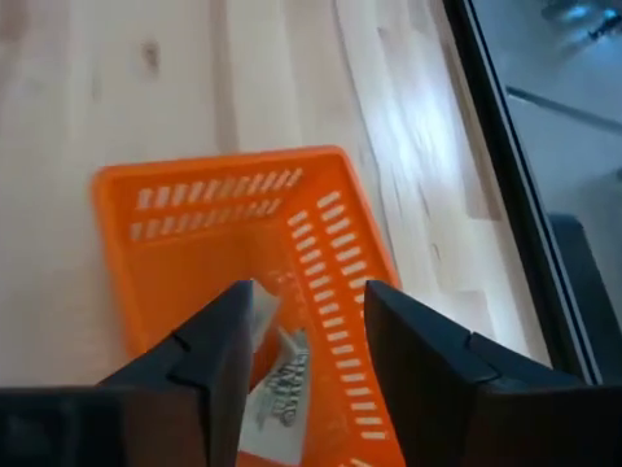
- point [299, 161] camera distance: 18 cm
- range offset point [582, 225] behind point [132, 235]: 198 cm
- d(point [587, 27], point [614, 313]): 221 cm
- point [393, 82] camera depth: 33 cm
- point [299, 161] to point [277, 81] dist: 11 cm
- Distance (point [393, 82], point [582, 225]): 222 cm
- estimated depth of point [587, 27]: 313 cm
